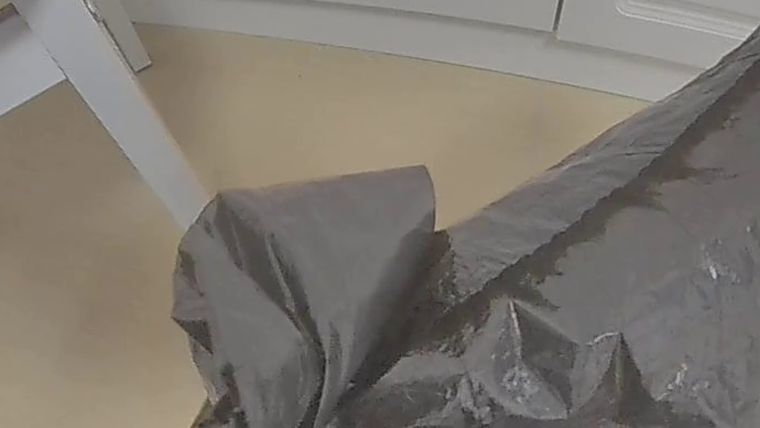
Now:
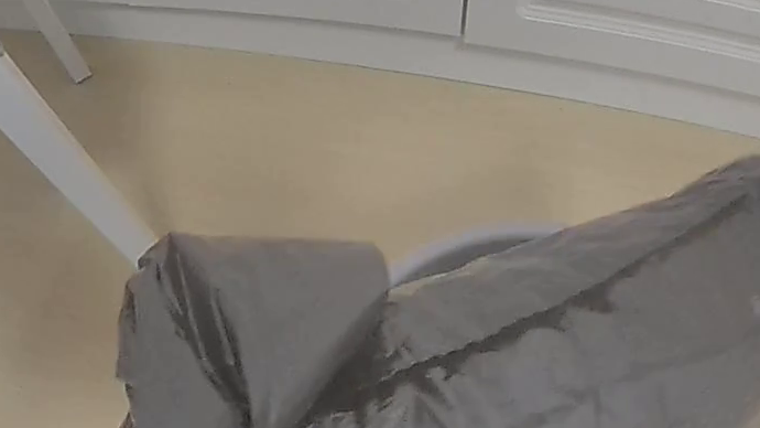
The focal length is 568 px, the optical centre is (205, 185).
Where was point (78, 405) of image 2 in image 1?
[133, 412]
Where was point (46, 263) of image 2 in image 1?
[103, 260]
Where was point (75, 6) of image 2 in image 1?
out of view
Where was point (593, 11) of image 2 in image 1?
[693, 10]
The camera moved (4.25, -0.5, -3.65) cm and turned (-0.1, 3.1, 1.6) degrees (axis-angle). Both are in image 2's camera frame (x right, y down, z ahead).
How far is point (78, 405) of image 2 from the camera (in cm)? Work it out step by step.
Same point in image 1: (133, 412)
Lens distortion: too large to triangulate
Depth: about 55.9 cm
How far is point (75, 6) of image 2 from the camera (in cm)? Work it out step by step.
Same point in image 1: out of view, so can't triangulate
Depth: about 76.3 cm
